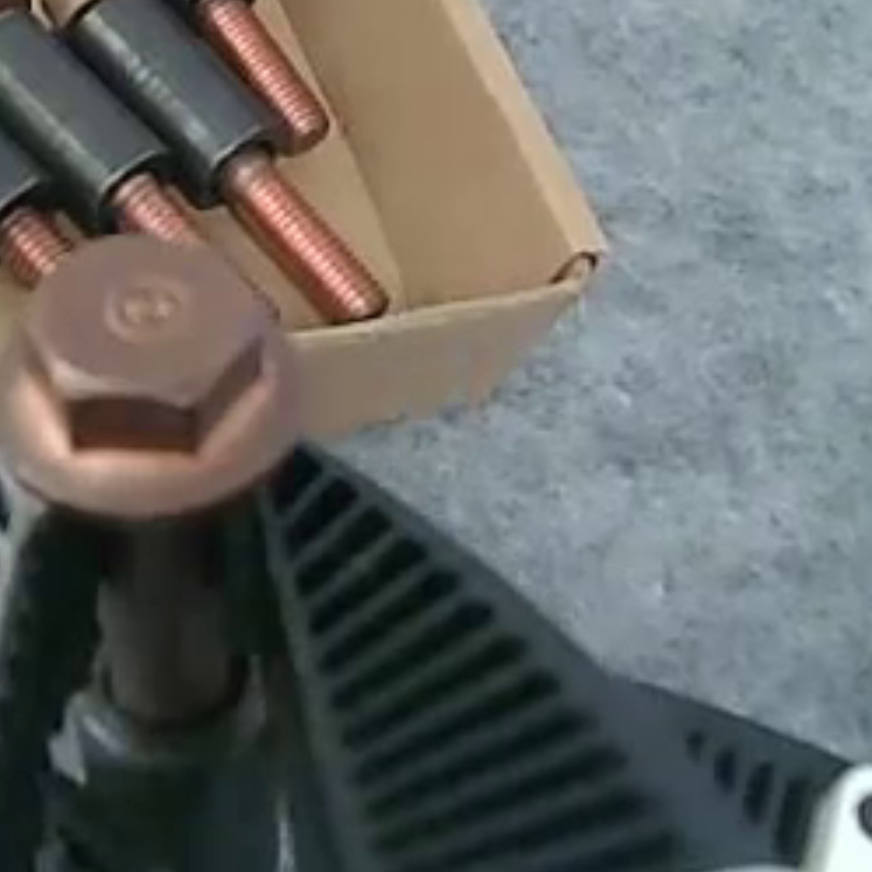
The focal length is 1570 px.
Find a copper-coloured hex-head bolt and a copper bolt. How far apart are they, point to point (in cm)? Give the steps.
Copper-coloured hex-head bolt: at (141, 386), depth ≈ 10.9 cm
Copper bolt: at (267, 201), depth ≈ 27.0 cm
Gap across the image ≈ 2.1 cm
Depth gap = 27.0 − 10.9 = 16.1 cm
Distance = √(gap across the image² + depth gap²) = √(2.1² + 16.1²) = 16.2 cm
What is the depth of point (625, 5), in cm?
33.7
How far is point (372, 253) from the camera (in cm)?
29.0
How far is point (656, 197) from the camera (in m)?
0.310
